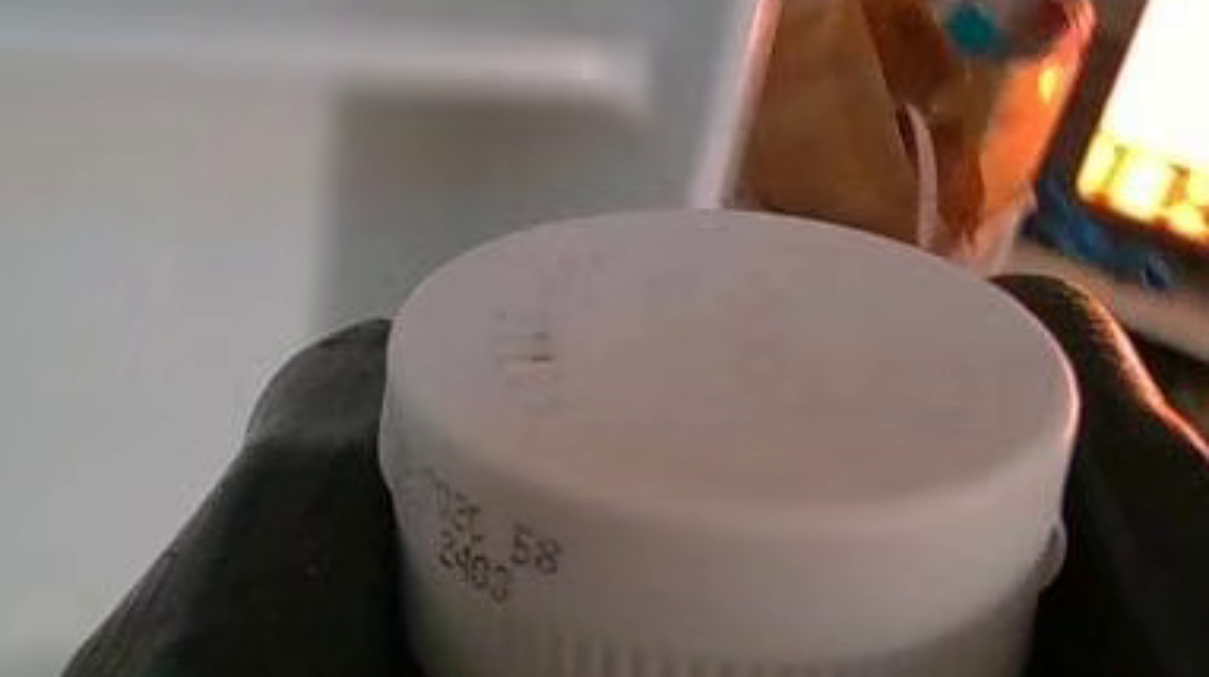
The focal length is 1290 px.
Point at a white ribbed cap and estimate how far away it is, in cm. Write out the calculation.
Pixel: (726, 466)
Edge pixels: (386, 479), (1050, 545)
Apparent size = √((1050 - 386)² + (545 - 479)²) = 667 px
True size ≈ 3.3 cm
Depth = focal length × true size / apparent size = 1290 × 3.3 / 667 = 6.4 cm
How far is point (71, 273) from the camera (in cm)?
28.3
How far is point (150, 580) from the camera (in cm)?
6.4
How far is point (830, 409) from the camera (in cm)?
6.3
